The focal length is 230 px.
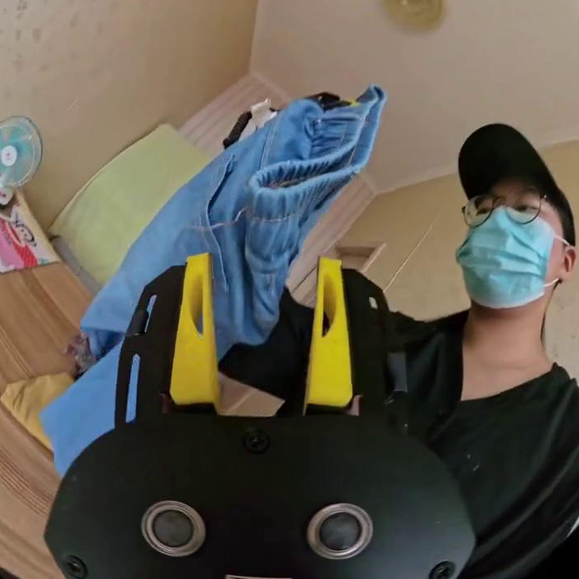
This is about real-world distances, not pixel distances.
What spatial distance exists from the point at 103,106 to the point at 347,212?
2952 mm

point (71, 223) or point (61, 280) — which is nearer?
point (61, 280)

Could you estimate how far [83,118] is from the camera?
957 mm

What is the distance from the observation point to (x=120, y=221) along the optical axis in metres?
1.78

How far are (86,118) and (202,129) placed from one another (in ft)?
4.99

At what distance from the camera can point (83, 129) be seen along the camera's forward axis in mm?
1045

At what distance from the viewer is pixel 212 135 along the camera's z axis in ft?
7.59

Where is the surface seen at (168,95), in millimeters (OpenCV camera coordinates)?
(-1181, -1905, 1555)

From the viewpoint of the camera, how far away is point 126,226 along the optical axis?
5.937ft

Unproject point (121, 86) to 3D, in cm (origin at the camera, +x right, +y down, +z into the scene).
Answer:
(-130.0, -156.0, 102.5)

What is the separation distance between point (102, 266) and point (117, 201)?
655 millimetres

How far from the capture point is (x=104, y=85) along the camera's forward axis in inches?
34.80

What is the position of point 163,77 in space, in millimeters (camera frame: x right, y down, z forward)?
(-1110, -1886, 1296)

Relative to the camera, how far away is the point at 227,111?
2.29 meters

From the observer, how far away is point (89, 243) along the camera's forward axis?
5.490 ft

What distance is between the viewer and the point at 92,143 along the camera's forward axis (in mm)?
1233

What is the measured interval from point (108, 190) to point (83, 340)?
1717 millimetres

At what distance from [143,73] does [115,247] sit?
161.9cm

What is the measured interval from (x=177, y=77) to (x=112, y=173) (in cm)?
116.5

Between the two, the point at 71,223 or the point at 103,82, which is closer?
the point at 103,82
